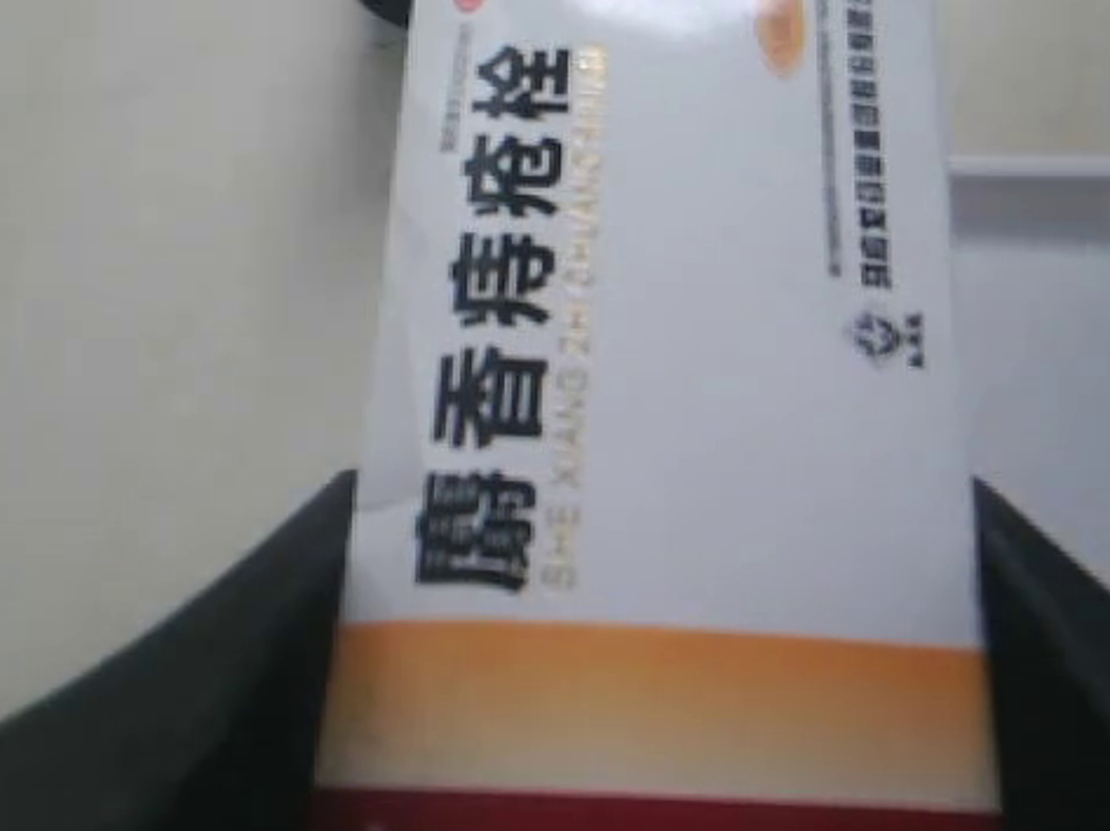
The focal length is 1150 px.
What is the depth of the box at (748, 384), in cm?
10.1
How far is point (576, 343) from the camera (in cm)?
10.1
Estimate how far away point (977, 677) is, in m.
0.092
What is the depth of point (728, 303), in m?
0.103
